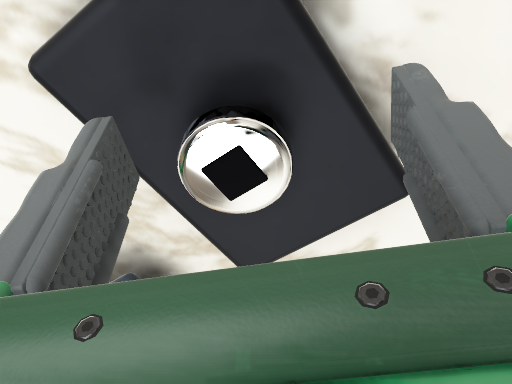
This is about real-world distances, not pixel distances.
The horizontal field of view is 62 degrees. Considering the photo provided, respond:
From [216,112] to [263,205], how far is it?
1.77 inches

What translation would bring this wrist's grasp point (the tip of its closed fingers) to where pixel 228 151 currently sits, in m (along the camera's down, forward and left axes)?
(0.007, 0.015, 0.010)

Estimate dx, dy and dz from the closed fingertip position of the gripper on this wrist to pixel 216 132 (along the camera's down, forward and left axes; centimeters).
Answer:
(0.0, 1.1, 1.5)

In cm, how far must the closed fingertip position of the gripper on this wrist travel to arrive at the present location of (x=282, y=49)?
4.0

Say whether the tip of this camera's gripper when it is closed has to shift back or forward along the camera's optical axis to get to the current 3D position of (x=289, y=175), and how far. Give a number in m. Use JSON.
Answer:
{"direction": "forward", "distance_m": 0.024}

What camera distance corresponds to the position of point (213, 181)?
174mm

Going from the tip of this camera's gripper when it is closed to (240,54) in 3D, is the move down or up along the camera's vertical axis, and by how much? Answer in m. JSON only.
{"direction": "up", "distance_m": 0.032}

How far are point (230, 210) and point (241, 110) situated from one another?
0.04 m

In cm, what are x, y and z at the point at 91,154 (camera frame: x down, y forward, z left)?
(-1.1, 13.0, 5.0)

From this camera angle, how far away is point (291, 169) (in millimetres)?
175

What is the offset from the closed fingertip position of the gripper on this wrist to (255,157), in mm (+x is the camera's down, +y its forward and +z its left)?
(9, 18, 0)

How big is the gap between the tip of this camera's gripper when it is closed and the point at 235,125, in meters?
0.01

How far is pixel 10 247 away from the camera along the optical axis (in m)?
0.10

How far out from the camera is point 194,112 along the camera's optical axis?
0.19 metres

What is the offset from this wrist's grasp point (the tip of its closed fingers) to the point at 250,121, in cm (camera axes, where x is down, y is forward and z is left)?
(-0.4, 1.0, 0.2)

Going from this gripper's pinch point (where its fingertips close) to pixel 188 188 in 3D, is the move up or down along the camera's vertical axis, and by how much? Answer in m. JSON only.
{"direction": "down", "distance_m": 0.022}

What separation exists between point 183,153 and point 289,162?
43 mm

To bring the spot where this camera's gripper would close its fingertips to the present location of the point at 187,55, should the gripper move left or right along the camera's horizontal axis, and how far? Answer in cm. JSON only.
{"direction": "left", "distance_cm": 2.7}

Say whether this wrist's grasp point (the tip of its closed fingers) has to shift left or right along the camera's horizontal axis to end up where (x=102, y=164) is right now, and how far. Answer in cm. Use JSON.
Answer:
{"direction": "left", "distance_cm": 4.8}

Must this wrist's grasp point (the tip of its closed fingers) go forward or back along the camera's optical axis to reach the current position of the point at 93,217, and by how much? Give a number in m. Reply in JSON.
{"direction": "back", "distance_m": 0.027}
